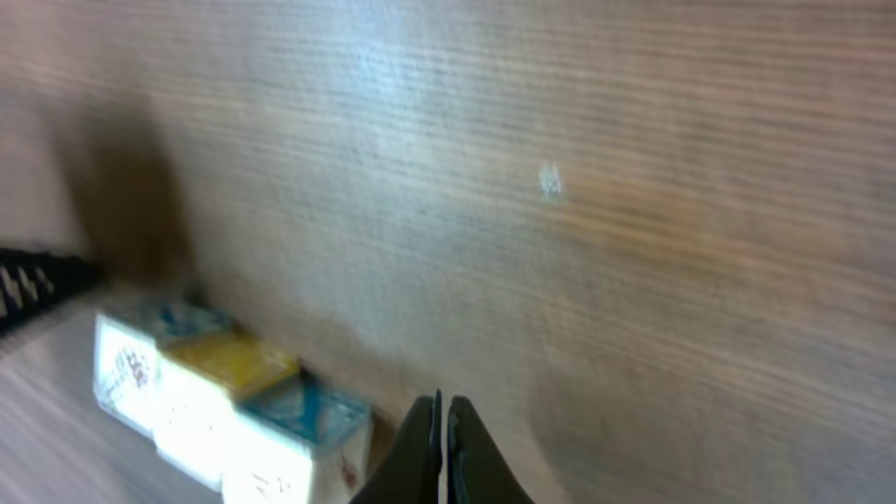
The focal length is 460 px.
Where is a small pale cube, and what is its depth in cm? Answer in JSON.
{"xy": [300, 447], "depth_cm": 11.5}
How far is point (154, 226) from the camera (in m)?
0.170
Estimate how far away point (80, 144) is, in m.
0.183
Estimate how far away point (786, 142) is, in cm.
9.2
